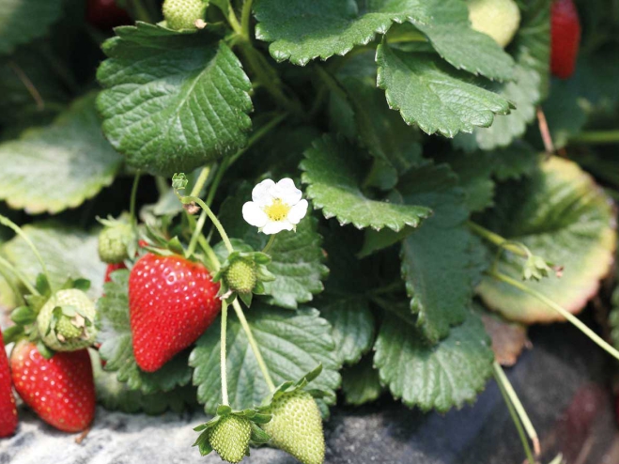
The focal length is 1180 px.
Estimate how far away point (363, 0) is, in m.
0.418
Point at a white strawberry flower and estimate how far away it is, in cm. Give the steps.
Pixel: (275, 207)
Opposite edges: (241, 214), (307, 201)
Size in the image = √((307 − 241)² + (214 − 201)²) = 67 px
Real size ≈ 2.2 cm
Distance = focal length × real size / size in the image = 1180 × 2.2 / 67 = 38.7 cm
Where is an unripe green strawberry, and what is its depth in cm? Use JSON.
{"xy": [297, 427], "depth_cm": 37.3}
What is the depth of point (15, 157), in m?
0.485
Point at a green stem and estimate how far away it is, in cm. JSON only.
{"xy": [576, 323], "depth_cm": 44.0}
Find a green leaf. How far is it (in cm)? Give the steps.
Pixel: (440, 254)
Opposite edges: (436, 167), (443, 336)
Size in the image = √((443 − 436)² + (336 − 167)²) = 169 px
Real size ≈ 6.2 cm
Distance = focal length × real size / size in the image = 1180 × 6.2 / 169 = 43.3 cm
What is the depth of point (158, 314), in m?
0.395
